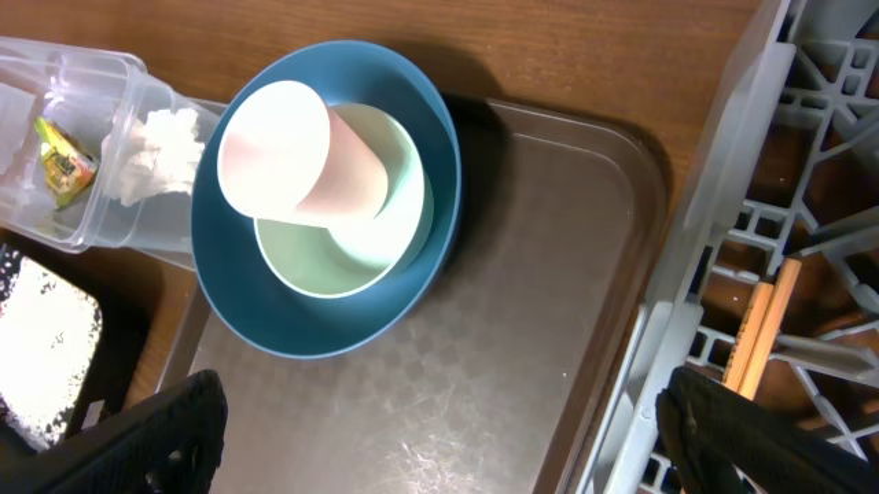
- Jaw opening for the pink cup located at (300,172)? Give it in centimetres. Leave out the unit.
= 8.8
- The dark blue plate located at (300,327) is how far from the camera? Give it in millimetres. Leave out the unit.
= 294
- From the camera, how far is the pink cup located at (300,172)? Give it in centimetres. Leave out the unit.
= 22.8
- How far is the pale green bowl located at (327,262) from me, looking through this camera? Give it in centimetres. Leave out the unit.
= 30.1
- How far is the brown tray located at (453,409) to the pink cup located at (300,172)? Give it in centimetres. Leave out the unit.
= 16.6
